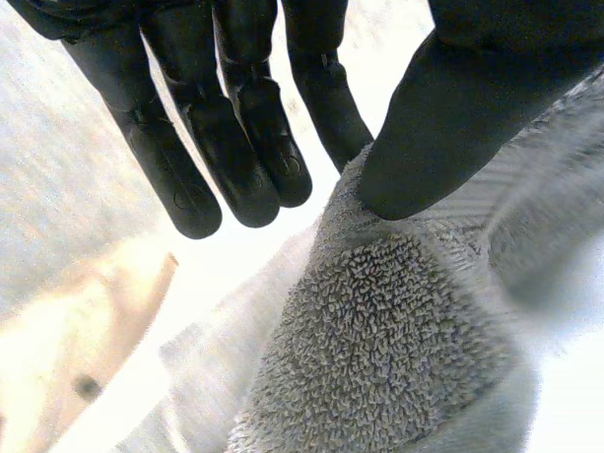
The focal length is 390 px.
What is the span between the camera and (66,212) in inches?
28.31

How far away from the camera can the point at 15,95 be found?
2.163 ft

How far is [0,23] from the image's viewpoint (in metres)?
0.63

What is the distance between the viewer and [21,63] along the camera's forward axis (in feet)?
2.13

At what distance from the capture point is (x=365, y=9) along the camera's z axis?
2.768ft

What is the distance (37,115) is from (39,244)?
237 millimetres

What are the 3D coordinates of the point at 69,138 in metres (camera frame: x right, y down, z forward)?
(-0.424, -0.161, 0.698)

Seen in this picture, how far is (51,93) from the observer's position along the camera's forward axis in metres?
0.67

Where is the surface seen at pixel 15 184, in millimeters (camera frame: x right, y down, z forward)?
(-519, -76, 689)

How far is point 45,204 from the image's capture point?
709 millimetres

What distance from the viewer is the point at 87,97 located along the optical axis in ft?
2.27

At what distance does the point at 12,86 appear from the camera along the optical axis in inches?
25.79

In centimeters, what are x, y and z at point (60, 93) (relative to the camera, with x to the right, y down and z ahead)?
(-42.8, -23.7, 67.8)
